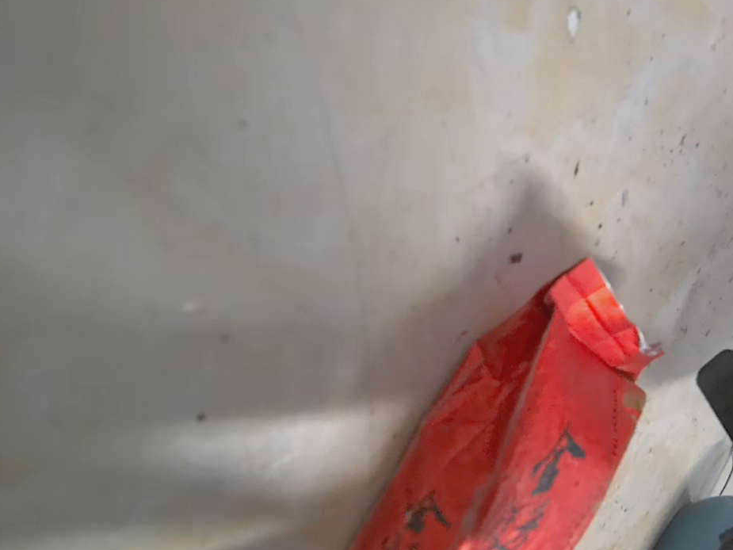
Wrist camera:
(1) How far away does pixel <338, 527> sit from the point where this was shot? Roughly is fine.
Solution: 10 cm
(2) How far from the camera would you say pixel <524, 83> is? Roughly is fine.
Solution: 9 cm
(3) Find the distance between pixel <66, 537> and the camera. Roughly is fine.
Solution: 7 cm
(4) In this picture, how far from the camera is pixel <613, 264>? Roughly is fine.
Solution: 13 cm
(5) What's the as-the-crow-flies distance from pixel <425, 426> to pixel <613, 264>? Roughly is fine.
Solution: 7 cm
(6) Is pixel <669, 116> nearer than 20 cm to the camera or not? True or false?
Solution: true
